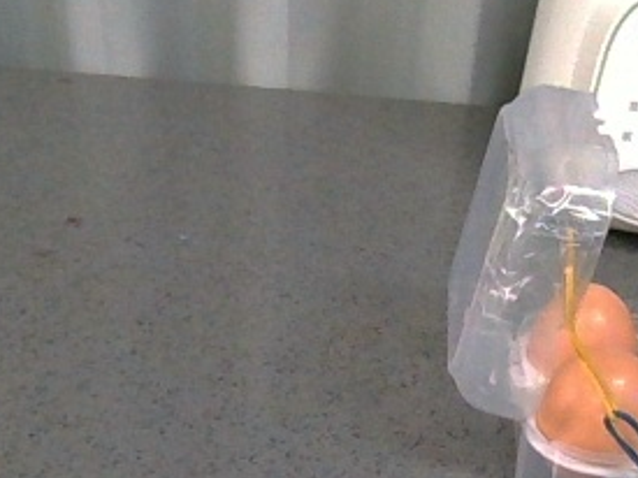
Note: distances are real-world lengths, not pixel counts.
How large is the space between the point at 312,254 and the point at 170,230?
0.084 metres

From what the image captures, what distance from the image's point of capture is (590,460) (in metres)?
0.312

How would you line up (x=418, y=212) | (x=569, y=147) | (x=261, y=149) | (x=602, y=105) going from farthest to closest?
(x=261, y=149), (x=418, y=212), (x=602, y=105), (x=569, y=147)

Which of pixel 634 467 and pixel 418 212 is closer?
pixel 634 467

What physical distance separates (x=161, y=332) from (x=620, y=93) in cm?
27.1

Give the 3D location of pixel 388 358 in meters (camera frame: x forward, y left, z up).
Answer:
(0.421, -0.032, -0.055)

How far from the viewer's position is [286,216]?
1.842ft

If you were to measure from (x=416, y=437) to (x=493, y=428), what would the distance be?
1.31 inches

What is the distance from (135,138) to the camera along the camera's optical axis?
0.677 meters

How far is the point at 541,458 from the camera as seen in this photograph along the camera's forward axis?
31.9cm

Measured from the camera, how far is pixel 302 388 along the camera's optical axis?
39.5cm

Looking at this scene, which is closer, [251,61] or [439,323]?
[439,323]

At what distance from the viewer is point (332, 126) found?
727mm

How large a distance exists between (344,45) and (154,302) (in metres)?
0.394

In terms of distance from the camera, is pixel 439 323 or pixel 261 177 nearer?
pixel 439 323

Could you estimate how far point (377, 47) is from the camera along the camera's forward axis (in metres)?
0.784

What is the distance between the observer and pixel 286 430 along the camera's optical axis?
0.368 m

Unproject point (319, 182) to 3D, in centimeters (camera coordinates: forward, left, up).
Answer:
(61.7, 0.0, 3.6)

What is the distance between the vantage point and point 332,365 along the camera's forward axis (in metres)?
0.414

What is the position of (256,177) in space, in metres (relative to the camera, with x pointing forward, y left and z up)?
(0.619, 0.041, 0.039)

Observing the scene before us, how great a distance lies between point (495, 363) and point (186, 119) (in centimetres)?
44.9

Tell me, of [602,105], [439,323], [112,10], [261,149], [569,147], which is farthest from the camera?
[112,10]

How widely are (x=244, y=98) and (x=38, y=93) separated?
16.5cm
